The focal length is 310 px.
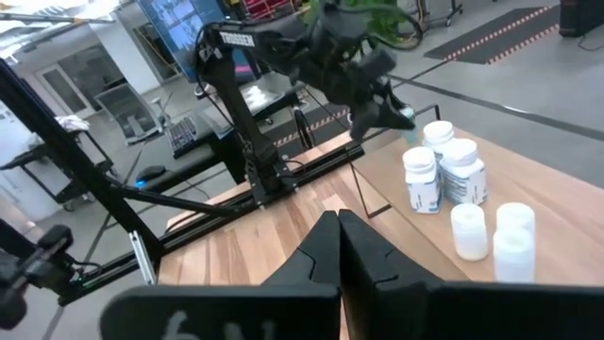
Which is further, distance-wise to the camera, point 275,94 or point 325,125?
point 325,125

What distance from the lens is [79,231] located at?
134.55 inches

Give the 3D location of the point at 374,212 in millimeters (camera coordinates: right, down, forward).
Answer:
(151, 87, 684)

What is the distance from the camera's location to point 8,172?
3.604 metres

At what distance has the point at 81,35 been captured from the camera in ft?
14.442

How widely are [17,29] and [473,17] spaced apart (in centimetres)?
650.9

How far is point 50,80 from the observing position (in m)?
4.406

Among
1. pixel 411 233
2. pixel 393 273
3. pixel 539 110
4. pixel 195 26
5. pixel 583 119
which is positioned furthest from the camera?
pixel 539 110

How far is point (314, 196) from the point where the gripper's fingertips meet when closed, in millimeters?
710

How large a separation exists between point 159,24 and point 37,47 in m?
4.469

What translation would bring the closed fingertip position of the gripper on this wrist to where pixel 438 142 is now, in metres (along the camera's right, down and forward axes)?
(0.173, -0.062, 0.315)

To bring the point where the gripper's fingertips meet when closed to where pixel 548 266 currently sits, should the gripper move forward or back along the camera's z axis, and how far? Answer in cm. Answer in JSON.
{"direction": "forward", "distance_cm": 19.9}

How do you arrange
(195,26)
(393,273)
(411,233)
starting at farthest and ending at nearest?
(195,26) > (411,233) > (393,273)

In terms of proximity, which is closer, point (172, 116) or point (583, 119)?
point (583, 119)

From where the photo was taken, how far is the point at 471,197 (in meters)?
0.391

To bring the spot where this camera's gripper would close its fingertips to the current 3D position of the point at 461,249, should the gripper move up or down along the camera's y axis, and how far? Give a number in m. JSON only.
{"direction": "down", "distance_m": 0.067}

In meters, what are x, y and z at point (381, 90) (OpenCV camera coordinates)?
(0.124, -0.137, 0.506)

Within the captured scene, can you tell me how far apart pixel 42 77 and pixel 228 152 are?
488.4 centimetres

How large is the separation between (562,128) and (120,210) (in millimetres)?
2578

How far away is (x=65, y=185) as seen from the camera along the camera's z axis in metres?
3.867

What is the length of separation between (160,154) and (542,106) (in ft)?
8.802

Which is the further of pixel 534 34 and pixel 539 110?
pixel 534 34

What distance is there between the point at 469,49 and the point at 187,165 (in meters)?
3.844

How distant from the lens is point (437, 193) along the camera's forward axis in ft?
1.329

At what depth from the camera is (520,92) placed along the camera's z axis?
2.587 metres

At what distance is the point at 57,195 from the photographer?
151.07 inches

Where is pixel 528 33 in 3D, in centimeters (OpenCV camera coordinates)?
(255.5, -160.6, 347.7)
